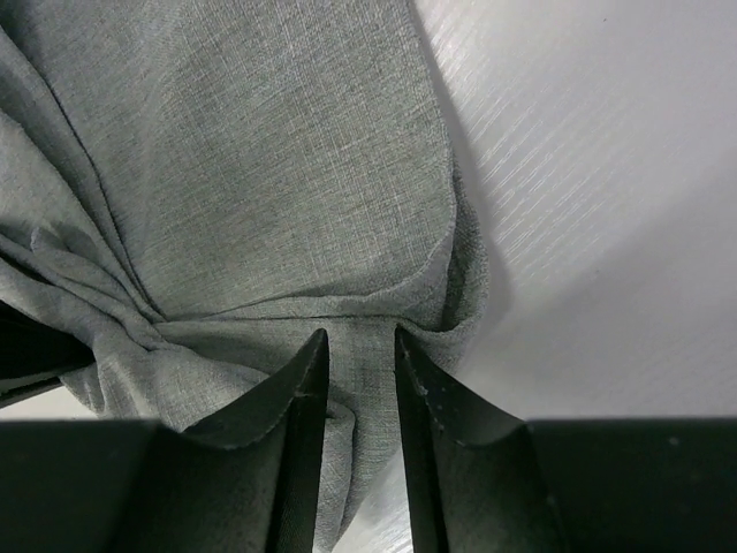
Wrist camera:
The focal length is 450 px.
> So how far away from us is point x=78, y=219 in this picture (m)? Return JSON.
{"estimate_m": 0.191}
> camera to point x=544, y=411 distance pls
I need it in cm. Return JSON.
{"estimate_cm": 14.2}
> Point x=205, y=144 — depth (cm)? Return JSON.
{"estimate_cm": 15.8}
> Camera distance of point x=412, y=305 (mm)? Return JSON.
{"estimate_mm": 146}
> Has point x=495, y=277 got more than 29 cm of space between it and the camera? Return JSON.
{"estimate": false}
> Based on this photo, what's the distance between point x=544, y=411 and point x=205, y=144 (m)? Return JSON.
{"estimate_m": 0.145}
